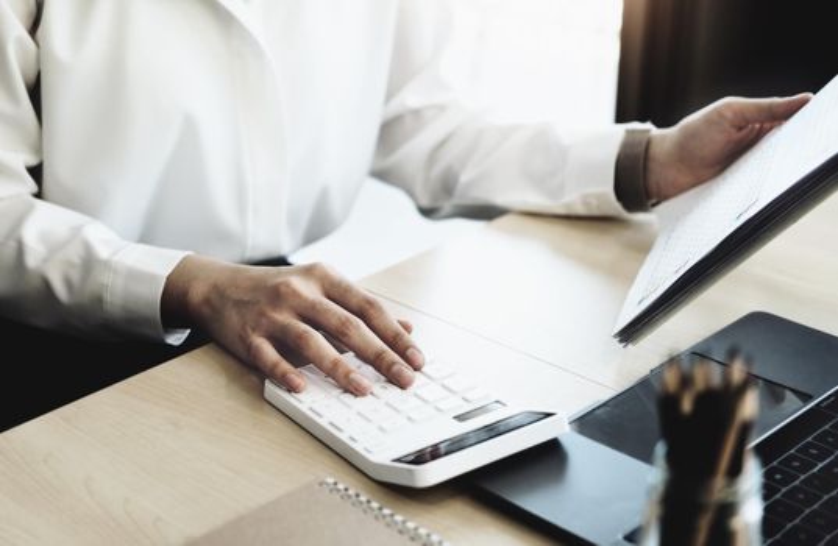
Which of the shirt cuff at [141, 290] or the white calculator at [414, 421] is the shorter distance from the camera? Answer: white calculator
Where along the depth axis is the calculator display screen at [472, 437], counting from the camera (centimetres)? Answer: 111.0
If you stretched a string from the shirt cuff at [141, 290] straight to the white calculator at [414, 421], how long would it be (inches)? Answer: 12.5
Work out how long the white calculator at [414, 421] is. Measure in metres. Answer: 0.196
